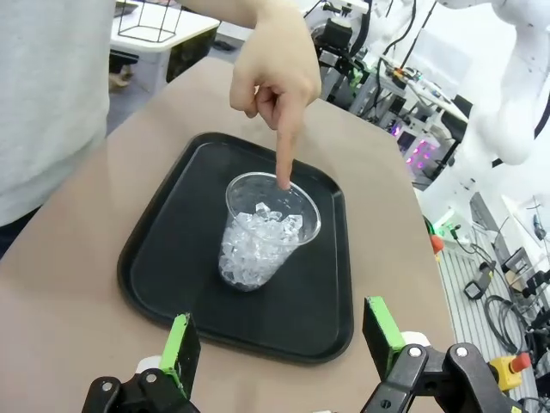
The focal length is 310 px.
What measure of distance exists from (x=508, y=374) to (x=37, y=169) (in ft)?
2.998

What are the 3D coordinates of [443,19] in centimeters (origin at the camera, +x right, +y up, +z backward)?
(184.5, 235.8, -266.6)

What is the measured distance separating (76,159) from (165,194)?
0.162 m

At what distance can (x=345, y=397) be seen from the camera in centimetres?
29.6

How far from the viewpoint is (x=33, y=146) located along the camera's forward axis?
0.279 m

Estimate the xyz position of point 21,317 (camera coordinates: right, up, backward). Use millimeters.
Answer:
(-256, -90, -215)

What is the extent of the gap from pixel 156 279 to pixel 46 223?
0.498ft

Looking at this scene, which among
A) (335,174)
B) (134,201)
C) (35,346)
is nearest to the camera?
(35,346)

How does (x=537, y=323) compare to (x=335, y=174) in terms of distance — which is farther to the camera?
(x=537, y=323)

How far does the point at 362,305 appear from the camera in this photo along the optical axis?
388mm

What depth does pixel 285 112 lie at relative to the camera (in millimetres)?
259

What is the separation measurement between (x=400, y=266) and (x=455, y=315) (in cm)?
29.8

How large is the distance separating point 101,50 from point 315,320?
1.472 feet

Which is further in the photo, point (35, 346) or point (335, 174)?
point (335, 174)

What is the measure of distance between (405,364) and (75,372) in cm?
27.1

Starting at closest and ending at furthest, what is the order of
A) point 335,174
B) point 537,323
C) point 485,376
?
point 485,376 → point 335,174 → point 537,323

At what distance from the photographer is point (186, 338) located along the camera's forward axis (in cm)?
12.0

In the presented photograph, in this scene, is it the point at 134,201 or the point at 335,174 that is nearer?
the point at 134,201

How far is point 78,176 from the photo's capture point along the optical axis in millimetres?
340

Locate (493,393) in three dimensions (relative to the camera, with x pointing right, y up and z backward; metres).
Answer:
(0.068, -0.055, -0.073)

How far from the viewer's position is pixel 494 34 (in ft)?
8.522

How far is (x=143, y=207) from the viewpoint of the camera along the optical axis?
0.355m

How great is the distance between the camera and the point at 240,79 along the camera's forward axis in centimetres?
25.5
